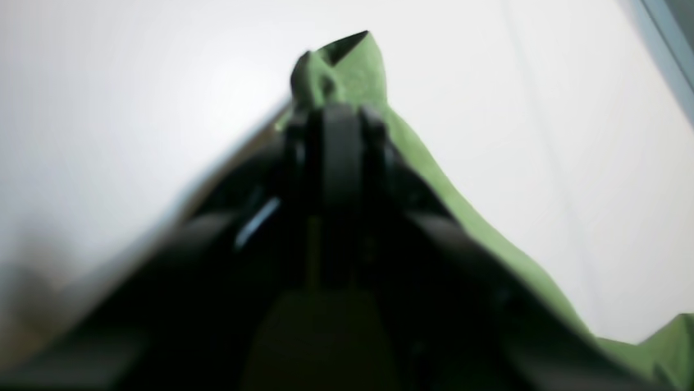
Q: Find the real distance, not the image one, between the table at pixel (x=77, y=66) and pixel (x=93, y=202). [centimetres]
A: 6.0 cm
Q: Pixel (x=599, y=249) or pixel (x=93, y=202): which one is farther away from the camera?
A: pixel (x=599, y=249)
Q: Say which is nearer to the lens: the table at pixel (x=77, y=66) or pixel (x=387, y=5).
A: the table at pixel (x=77, y=66)
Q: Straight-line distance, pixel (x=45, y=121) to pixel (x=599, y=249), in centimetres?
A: 41.9 cm
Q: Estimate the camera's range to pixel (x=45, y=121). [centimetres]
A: 17.3 cm
